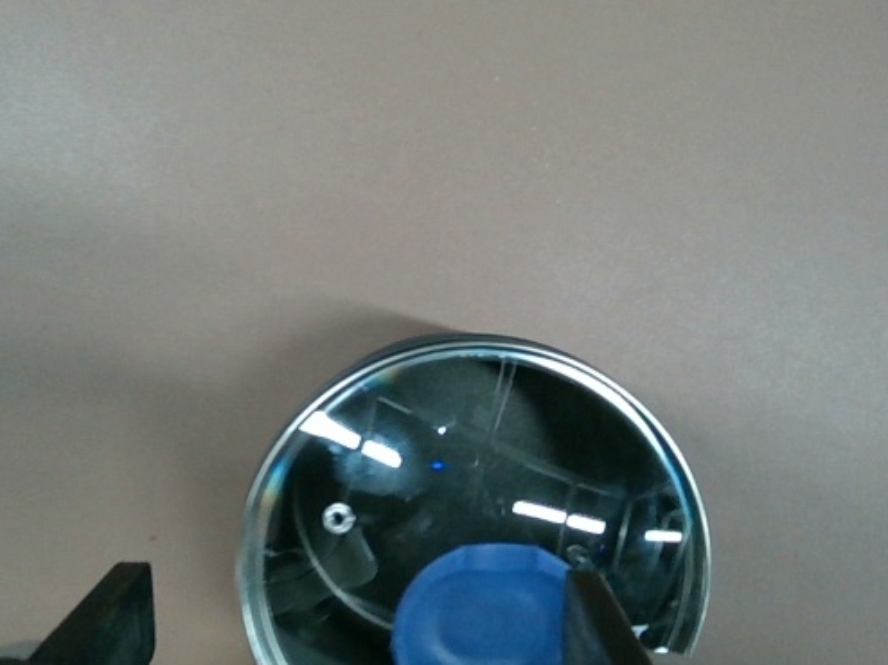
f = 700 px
the blue knob separation from fingertips: 2.3 in
